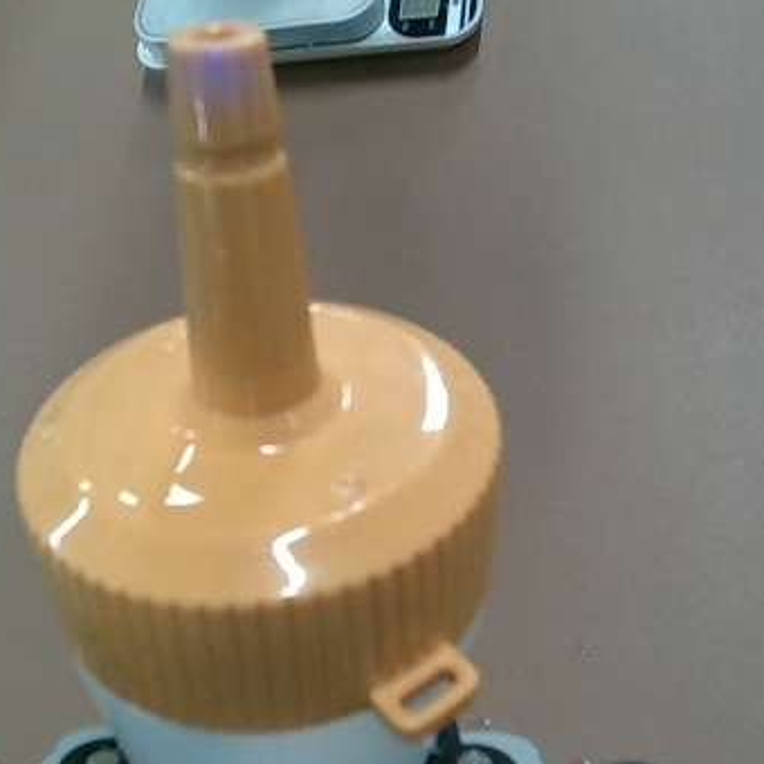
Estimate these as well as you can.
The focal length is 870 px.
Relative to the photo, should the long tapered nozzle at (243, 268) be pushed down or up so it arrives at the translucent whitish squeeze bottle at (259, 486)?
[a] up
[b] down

b

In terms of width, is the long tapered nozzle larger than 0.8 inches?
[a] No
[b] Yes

a

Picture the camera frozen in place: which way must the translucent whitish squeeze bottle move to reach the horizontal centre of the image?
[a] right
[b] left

a

